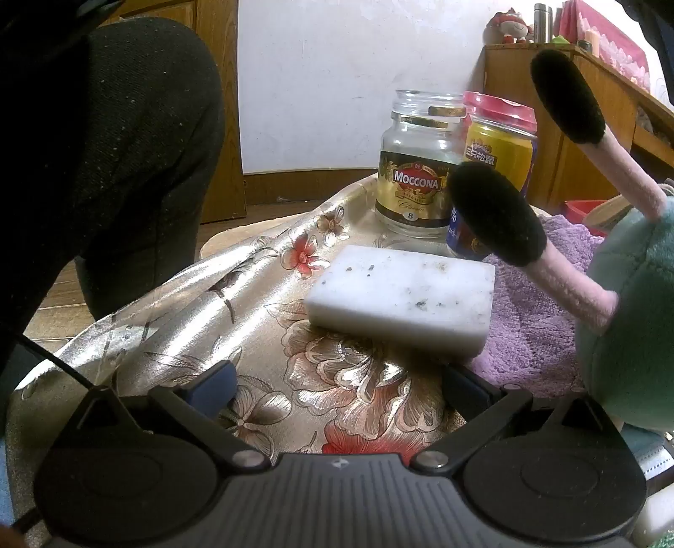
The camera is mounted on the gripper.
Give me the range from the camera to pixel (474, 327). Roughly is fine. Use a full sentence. From the viewpoint of this photo, pixel (474, 327) is 15 cm away.
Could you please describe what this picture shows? A black gripper faces a white rectangular block on a shiny floral cloth, with a glass Moccona jar, a yellow container, a purple towel and a plush toy nearby, and a person's dark-clothed leg on the left.
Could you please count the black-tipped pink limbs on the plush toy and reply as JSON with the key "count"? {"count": 2}
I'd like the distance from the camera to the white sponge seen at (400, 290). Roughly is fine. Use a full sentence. As far as I can tell, the white sponge seen at (400, 290) is 18 cm from the camera.
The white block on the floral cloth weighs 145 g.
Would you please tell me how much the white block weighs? The white block weighs 145 g.
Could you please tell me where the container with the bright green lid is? The container beside the glass jar has a pinkish-red lid, not a bright green one.
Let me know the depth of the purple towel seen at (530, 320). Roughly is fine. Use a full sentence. The estimated depth of the purple towel seen at (530, 320) from the camera is 15 cm.
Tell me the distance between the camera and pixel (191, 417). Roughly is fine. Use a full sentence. The image puts pixel (191, 417) at a depth of 7 cm.
